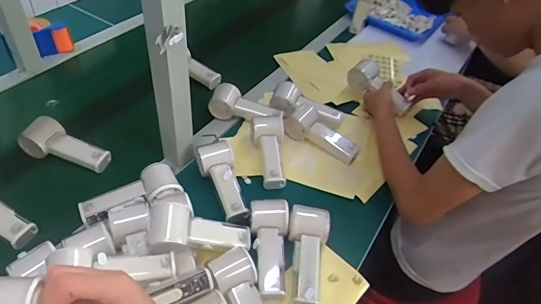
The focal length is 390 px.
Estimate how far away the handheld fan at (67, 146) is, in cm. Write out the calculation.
Edges: (25, 128), (101, 172)
Real size ~ 15.5 cm
Size in pixels = sqrt((101 - 25)**2 + (172 - 128)**2) = 88 px
Depth = focal length * real size / size in pixels = 390 * 15.5 / 88 = 68.7 cm
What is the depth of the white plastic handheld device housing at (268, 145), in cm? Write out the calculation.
Edges: (266, 116), (270, 189)
Real size ~ 13.7 cm
Size in pixels = sqrt((270 - 266)**2 + (189 - 116)**2) = 73 px
Depth = focal length * real size / size in pixels = 390 * 13.7 / 73 = 73.2 cm
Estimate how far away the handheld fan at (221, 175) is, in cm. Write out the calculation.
Edges: (210, 143), (235, 223)
Real size ~ 14.5 cm
Size in pixels = sqrt((235 - 210)**2 + (223 - 143)**2) = 84 px
Depth = focal length * real size / size in pixels = 390 * 14.5 / 84 = 67.3 cm
